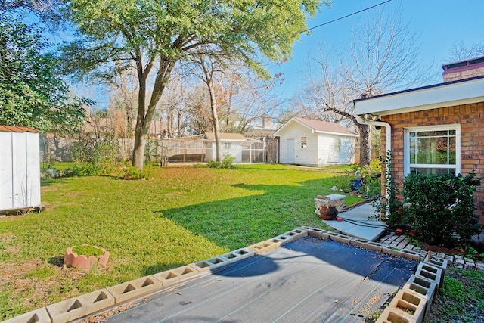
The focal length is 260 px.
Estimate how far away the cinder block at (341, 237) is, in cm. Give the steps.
Edge pixels: (329, 233), (352, 238)
Actual span ≈ 32.7 cm
Span in pixels = √((352 - 329)² + (238 - 233)²) = 24 px
Depth = focal length × actual span / span in pixels = 260 × 32.7 / 24 = 354.2 cm
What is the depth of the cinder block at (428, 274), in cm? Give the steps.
Edge pixels: (417, 265), (442, 279)
Actual span ≈ 28.1 cm
Span in pixels = √((442 - 417)² + (279 - 265)²) = 29 px
Depth = focal length × actual span / span in pixels = 260 × 28.1 / 29 = 251.9 cm
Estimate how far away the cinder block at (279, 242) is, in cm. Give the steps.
Edge pixels: (269, 244), (291, 236)
Actual span ≈ 33.4 cm
Span in pixels = √((291 - 269)² + (244 - 236)²) = 23 px
Depth = focal length × actual span / span in pixels = 260 × 33.4 / 23 = 377.6 cm
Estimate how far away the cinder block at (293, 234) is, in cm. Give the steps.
Edge pixels: (286, 238), (307, 230)
Actual span ≈ 33.0 cm
Span in pixels = √((307 - 286)² + (238 - 230)²) = 22 px
Depth = focal length × actual span / span in pixels = 260 × 33.0 / 22 = 390.0 cm
